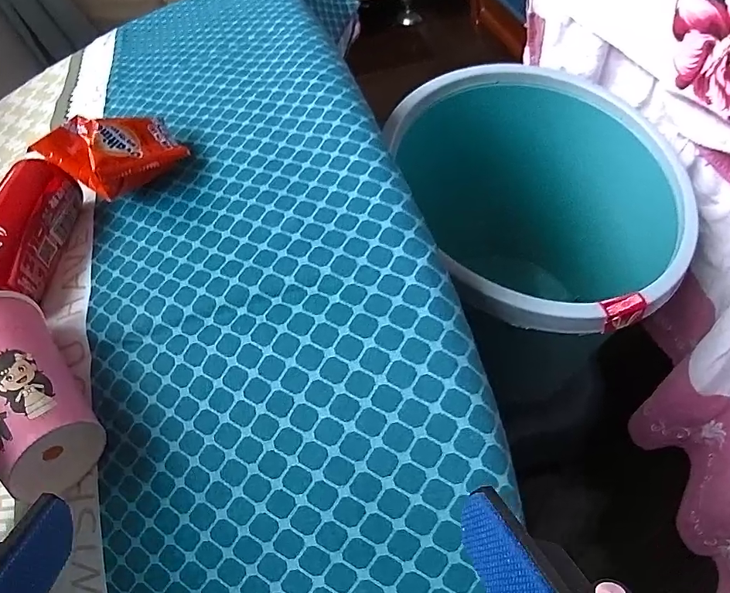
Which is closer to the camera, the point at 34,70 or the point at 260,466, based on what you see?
the point at 260,466

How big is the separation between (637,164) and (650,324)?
0.736ft

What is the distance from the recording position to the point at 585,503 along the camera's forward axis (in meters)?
0.46

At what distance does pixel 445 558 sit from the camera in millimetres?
153

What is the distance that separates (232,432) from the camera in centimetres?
18.8

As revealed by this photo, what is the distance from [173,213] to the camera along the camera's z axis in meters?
0.26

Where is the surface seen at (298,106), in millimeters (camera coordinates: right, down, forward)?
(-38, -122, 285)

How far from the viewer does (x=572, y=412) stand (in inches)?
19.28

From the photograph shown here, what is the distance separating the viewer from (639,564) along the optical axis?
0.43m

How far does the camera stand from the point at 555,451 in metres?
0.49

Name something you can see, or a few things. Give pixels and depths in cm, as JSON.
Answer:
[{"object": "pink paper cup", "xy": [16, 391], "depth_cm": 15.3}, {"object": "orange snack wrapper", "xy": [113, 151], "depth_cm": 23.4}, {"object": "table", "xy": [275, 345], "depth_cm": 20.4}, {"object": "teal bin", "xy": [546, 213], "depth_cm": 46.6}, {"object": "red soda can", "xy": [28, 229], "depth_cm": 22.2}]

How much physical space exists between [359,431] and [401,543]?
0.154 feet

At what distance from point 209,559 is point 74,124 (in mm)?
267

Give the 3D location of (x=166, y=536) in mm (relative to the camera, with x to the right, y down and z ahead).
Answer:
(-80, 100, 167)

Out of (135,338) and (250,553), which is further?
(135,338)

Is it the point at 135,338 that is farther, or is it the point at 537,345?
the point at 537,345

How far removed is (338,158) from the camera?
0.25 m

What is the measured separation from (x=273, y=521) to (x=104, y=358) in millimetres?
123
